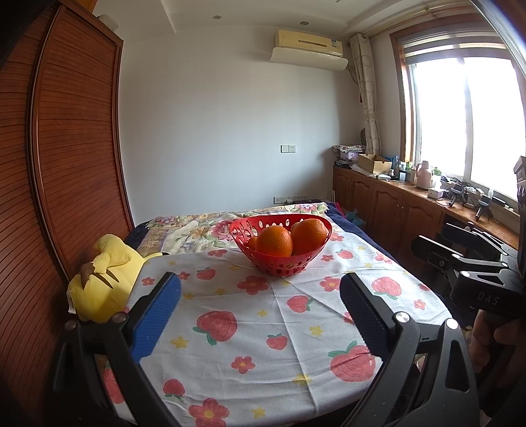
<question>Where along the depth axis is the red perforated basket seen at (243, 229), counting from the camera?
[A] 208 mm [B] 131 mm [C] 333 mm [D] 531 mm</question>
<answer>D</answer>
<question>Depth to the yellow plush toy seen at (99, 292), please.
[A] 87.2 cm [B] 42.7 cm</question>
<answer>B</answer>
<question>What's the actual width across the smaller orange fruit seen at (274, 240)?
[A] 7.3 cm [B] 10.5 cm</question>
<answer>A</answer>
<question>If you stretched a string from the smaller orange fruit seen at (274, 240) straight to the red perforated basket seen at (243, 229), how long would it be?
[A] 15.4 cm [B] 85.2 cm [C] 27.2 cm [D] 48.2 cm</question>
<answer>A</answer>
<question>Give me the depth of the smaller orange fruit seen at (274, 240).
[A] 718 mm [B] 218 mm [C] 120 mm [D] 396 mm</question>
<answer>D</answer>
